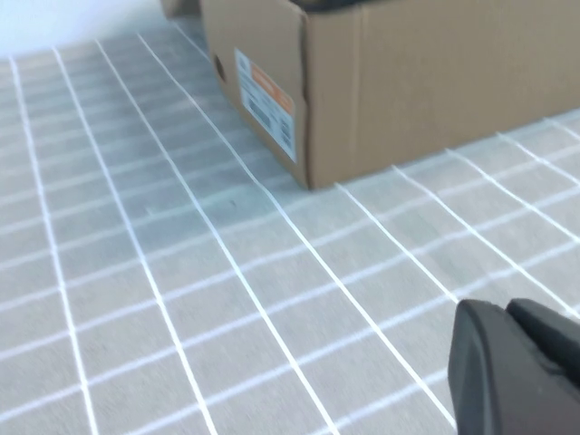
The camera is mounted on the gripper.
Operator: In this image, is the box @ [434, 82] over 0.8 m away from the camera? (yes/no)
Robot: no
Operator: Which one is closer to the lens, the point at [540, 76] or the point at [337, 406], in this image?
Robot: the point at [337, 406]
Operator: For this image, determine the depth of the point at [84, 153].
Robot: 0.445 m
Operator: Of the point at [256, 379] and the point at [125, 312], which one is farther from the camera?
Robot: the point at [125, 312]
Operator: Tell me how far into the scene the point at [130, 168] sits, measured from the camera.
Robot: 0.424 m
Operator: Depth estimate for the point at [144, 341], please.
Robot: 0.290 m
